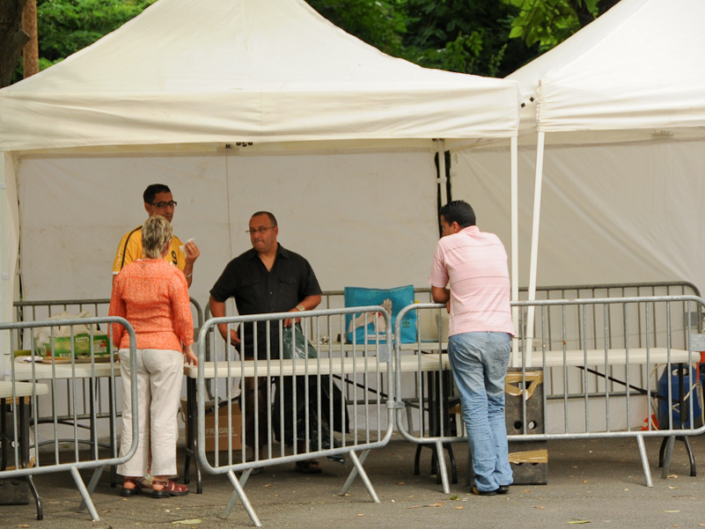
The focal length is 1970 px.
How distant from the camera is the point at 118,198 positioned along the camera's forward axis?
679 inches

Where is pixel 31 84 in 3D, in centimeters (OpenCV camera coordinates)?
(-198, -111, 1210)

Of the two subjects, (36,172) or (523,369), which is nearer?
(523,369)

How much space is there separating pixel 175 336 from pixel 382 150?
6.42m

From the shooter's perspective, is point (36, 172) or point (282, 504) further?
point (36, 172)

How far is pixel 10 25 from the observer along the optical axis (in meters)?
18.1

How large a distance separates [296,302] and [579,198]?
189 inches

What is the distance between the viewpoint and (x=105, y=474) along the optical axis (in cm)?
1373

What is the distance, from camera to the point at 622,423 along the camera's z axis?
17.3 metres

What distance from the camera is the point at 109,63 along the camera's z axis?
1290 centimetres

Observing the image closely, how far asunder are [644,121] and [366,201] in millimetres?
5876

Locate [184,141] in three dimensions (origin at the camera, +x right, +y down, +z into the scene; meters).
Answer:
(-1.02, -0.75, 11.98)

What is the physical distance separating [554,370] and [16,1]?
590cm

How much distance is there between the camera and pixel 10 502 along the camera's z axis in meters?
11.9

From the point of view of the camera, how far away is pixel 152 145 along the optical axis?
16.3 meters

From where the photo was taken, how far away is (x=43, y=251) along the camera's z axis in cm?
1705

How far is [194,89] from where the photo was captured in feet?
39.7

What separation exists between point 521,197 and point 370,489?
6748 mm

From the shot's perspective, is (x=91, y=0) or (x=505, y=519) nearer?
(x=505, y=519)

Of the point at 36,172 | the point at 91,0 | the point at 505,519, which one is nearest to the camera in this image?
the point at 505,519

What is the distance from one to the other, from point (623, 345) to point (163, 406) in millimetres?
6958

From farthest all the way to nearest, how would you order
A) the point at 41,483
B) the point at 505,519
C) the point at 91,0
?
the point at 91,0 → the point at 41,483 → the point at 505,519

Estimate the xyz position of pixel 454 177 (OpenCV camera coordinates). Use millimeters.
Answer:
(946, -808, 18260)
